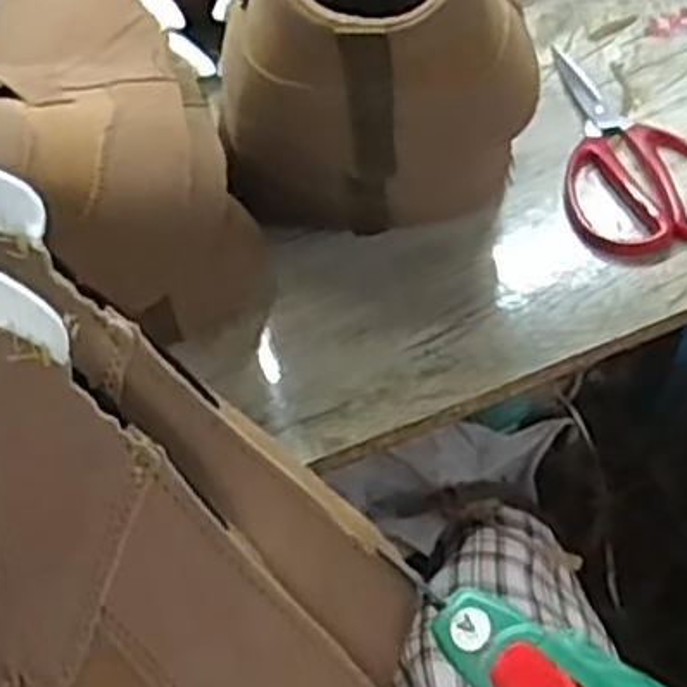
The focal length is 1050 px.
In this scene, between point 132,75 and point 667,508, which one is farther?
point 667,508

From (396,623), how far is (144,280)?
29.8 cm

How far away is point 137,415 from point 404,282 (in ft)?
1.217

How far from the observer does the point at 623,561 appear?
1.006m

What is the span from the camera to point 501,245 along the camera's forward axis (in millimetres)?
634

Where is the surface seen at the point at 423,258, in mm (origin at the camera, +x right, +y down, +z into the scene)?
(49, -52, 635)

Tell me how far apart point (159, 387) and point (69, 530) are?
0.041 meters

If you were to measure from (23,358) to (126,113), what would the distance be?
10.39 inches

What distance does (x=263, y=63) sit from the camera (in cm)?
46.4

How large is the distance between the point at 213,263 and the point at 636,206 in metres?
0.259

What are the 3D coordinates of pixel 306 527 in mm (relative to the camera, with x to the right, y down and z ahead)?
(-9, 46, 262)

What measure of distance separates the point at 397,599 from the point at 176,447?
6.8cm

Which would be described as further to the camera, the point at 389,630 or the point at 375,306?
the point at 375,306

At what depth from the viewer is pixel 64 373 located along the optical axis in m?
0.250

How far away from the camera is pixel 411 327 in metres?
0.601

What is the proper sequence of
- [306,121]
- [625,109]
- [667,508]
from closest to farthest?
[306,121] → [625,109] → [667,508]

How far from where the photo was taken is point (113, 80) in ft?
1.712

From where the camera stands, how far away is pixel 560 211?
0.648 meters

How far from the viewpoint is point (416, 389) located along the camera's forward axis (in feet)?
1.870

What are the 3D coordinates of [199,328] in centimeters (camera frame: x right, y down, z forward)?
(-8.4, -0.9, 60.7)

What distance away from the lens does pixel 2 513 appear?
0.853 ft

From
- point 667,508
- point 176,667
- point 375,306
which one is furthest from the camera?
point 667,508
